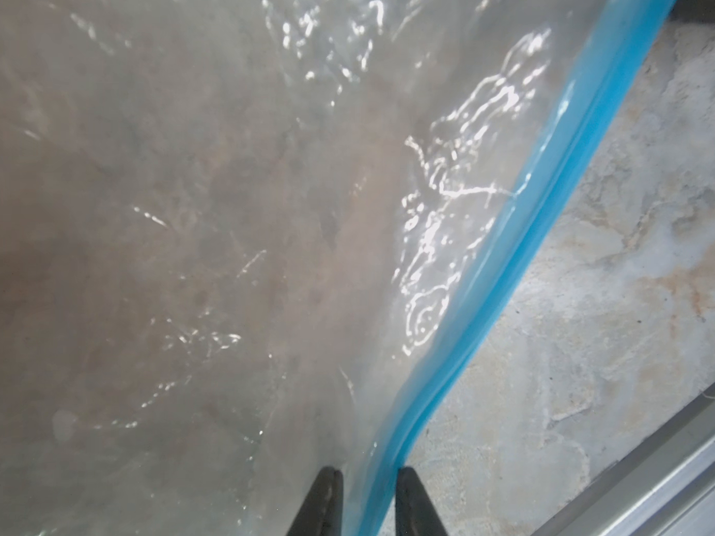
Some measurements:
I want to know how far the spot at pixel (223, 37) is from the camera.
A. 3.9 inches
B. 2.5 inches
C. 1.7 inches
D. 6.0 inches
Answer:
A
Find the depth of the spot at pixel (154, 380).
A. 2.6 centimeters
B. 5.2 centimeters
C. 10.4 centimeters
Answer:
C
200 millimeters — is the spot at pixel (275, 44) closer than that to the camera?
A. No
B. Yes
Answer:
B
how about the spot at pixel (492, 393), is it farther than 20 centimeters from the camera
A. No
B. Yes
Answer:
A
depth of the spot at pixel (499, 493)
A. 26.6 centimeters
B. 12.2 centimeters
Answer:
B
